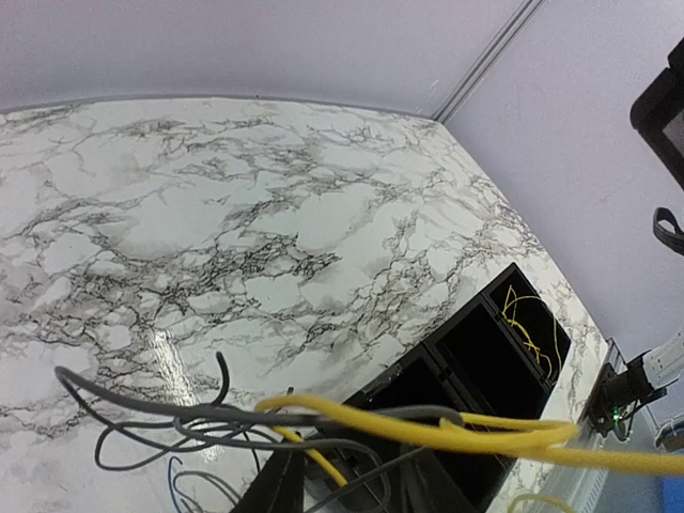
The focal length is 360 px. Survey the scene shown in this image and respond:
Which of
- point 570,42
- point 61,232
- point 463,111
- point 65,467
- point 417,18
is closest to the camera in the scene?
point 65,467

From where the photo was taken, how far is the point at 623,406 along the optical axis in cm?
48.6

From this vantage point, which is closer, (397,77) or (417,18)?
(417,18)

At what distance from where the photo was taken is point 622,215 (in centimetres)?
63.1

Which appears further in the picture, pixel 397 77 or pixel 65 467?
pixel 397 77

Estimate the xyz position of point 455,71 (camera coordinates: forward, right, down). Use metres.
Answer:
(0.776, 0.263, -0.473)

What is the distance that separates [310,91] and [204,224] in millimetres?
394

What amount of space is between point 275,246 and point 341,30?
1.359ft

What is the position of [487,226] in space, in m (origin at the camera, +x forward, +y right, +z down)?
(0.654, 0.266, -0.071)

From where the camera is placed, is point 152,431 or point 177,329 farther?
point 177,329

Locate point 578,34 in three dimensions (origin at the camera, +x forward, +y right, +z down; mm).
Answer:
(600, 530, -527)

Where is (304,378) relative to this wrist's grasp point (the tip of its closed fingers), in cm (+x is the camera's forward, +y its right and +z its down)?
(21.7, -4.1, 5.0)

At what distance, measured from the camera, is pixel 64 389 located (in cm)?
20.2

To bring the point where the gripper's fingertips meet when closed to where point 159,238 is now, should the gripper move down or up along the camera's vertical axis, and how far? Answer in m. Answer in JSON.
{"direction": "up", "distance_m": 0.077}

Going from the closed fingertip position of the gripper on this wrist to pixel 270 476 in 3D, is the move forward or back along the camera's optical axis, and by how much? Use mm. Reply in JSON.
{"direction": "back", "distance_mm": 23}

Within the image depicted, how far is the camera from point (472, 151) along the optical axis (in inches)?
34.74

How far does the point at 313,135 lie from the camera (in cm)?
54.7

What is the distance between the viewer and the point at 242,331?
0.308 metres

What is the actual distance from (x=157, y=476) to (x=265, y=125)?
0.469 meters

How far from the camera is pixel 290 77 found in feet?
1.862

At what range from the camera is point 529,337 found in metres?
0.453

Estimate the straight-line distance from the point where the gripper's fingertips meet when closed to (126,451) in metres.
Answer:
0.214

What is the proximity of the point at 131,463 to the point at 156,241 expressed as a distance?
0.204 metres

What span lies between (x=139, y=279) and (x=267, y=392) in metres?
0.152

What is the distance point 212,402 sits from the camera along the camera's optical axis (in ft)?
0.851

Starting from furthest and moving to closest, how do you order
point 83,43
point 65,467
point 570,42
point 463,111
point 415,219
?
1. point 463,111
2. point 570,42
3. point 415,219
4. point 83,43
5. point 65,467

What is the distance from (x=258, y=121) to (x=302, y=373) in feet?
1.239
